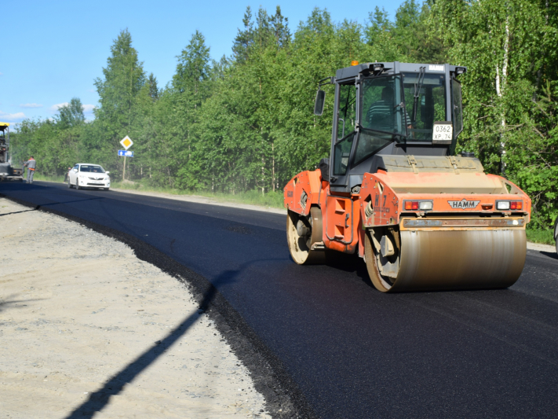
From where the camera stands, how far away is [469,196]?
22.9 ft

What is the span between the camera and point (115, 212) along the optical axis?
2000 cm

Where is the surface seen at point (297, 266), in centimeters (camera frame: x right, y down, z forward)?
(33, 98, 1011)

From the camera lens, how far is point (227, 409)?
3.97 metres

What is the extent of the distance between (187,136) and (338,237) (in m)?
36.2

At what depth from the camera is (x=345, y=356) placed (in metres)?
5.05

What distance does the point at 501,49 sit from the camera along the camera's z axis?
20.6m

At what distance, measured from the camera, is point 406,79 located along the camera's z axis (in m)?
8.18

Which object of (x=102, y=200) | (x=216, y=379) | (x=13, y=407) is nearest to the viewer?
(x=13, y=407)

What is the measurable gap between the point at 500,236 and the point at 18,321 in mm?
5598

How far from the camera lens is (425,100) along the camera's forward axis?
27.1 ft

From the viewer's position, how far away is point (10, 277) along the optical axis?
851cm

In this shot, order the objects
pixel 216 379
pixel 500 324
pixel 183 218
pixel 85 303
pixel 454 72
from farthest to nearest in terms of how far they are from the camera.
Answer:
pixel 183 218 > pixel 454 72 > pixel 85 303 > pixel 500 324 > pixel 216 379

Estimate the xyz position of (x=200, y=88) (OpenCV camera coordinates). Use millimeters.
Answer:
(-6404, -9867, 47471)

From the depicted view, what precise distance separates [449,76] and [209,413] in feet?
20.8

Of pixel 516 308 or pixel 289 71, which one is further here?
pixel 289 71

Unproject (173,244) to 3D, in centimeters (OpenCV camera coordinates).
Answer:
(-226, 76, 1250)

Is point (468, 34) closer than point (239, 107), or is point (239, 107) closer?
point (468, 34)

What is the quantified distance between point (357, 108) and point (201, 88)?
133 feet

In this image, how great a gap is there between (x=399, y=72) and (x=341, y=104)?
1.18 meters

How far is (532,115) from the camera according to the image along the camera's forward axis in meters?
19.4

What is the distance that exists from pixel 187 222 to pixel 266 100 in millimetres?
19372

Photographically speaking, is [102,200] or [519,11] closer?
[519,11]
